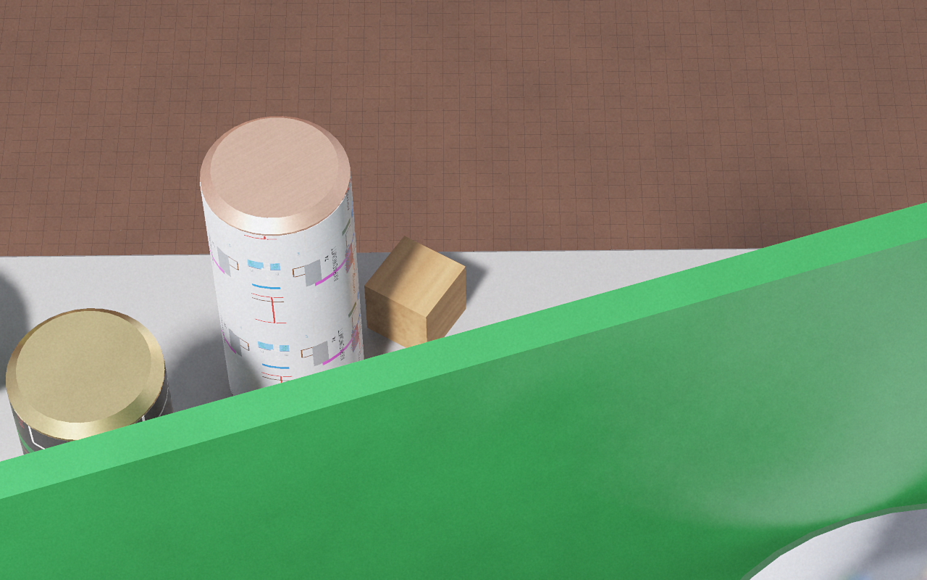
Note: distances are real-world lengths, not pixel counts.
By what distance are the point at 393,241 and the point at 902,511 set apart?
4.010 feet

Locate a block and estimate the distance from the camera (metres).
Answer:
(415, 294), 1.028 metres

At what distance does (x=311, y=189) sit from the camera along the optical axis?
3.034ft

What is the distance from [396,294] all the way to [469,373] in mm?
251

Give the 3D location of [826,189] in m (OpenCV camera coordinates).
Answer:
(0.295, -0.081, 2.155)

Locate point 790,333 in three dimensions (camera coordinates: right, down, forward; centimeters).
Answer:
(10.1, 1.4, 82.1)

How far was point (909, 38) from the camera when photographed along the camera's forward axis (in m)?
2.249

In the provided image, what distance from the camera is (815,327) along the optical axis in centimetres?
82.3

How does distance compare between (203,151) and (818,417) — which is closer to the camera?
(818,417)

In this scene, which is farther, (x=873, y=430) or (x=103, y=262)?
(x=103, y=262)

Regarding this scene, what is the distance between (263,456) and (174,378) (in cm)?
26.8

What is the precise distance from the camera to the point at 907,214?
2.649 feet

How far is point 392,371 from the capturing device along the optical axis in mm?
776

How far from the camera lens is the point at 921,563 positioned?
3.069 ft

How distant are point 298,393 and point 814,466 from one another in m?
0.208

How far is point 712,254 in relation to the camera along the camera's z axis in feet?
3.522

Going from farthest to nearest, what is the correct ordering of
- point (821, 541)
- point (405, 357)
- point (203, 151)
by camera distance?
point (203, 151) → point (821, 541) → point (405, 357)

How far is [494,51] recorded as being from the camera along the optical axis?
7.365 ft
